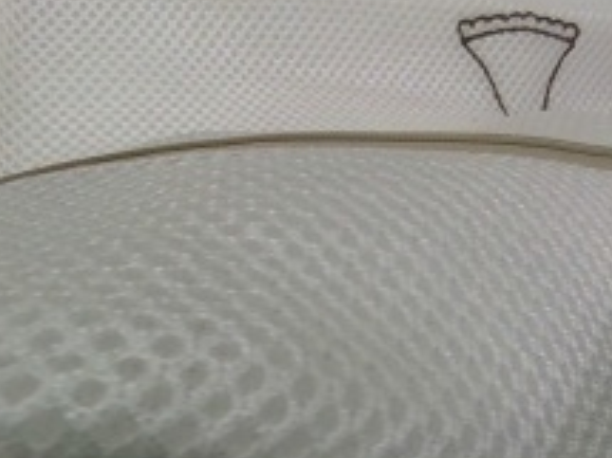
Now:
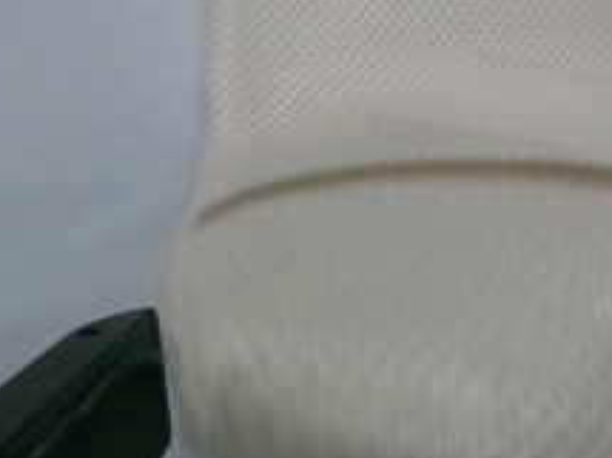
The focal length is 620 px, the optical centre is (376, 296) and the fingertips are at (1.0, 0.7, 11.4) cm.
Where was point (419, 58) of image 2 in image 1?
[220, 87]
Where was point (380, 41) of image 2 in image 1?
[174, 70]
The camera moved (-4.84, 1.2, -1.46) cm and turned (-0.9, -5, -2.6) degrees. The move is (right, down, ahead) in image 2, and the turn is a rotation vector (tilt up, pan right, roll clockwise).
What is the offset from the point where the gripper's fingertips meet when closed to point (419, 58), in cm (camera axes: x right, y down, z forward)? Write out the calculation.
Match in image 1: (220, 87)
Lens distortion: small
With the camera's turn undone = (220, 87) rotated by (0.9, 5, 2.6) degrees = (285, 74)
Shift in x = 285 − 419 = -134 px
Pixels from centre = 285 − 376 = -91 px
Depth = (focal length × move right − pixels from centre × move ahead) / shift = (620 × (-4.84) − (-91) × (-1.46)) / (-134) = (-3000.8 − 132.86) / (-134) = -3133.66 / (-134) = 23.4 cm
Right of the camera = (x − centre x) × depth / focal length = (419 − 376) × 23.4 / 620 = 1.6 cm
Down from the camera = (y − centre y) × depth / focal length = (58 − 296) × 23.4 / 620 = -9.0 cm
From the fingertips = (right, down, depth) − fingertips = (1.6, -9.0, 23.4) − (1.0, 0.7, 11.4) = (0.6, -9.7, 12.0) cm
Between the fingers? no
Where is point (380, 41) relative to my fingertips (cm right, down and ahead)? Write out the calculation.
Match in image 1: (174, 70)
Lens distortion: small
With the camera's turn undone = (174, 70) rotated by (0.9, 5, 2.6) degrees = (242, 57)
Shift in x = 242 − 380 = -138 px
Pixels from centre = 242 − 376 = -134 px
Depth = (focal length × move right − pixels from centre × move ahead) / shift = (620 × (-4.84) − (-134) × (-1.46)) / (-138) = (-3000.8 − 195.64) / (-138) = -3196.44 / (-138) = 23.2 cm
Right of the camera = (x − centre x) × depth / focal length = (380 − 376) × 23.2 / 620 = 0.1 cm
Down from the camera = (y − centre y) × depth / focal length = (41 − 296) × 23.2 / 620 = -9.5 cm
From the fingertips = (right, down, depth) − fingertips = (0.1, -9.5, 23.2) − (1.0, 0.7, 11.4) = (-0.9, -10.2, 11.8) cm
Between the fingers? no
